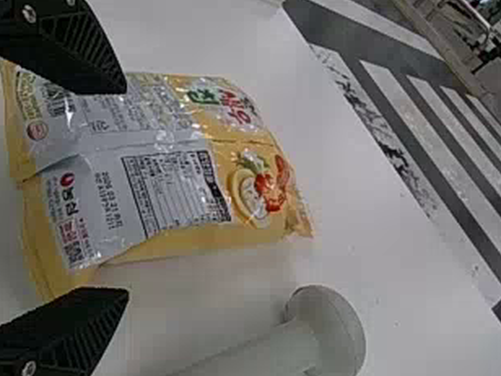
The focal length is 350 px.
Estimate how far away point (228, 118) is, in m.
0.30
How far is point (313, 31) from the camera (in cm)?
307.9
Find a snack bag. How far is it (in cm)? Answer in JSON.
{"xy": [169, 186], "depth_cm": 23.0}
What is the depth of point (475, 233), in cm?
254.9
